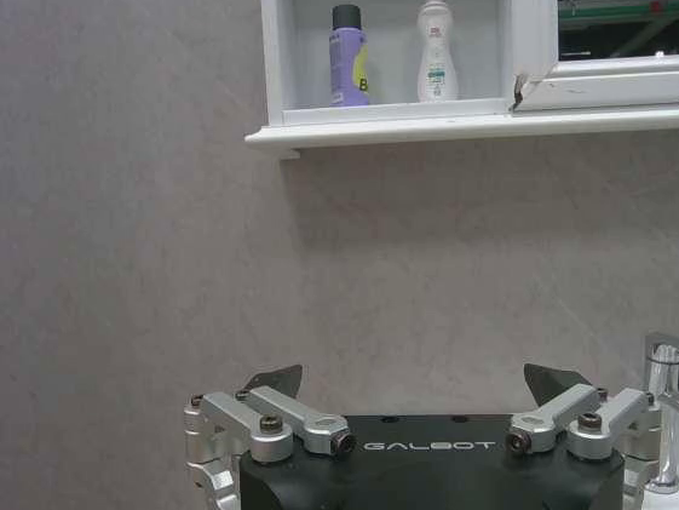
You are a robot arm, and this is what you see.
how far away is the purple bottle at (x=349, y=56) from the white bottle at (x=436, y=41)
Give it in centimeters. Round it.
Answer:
10 cm
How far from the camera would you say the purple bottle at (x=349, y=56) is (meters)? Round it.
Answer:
0.55 m
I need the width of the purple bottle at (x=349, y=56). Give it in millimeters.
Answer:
37 mm
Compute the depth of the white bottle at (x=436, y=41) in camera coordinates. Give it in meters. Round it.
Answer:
0.56 m
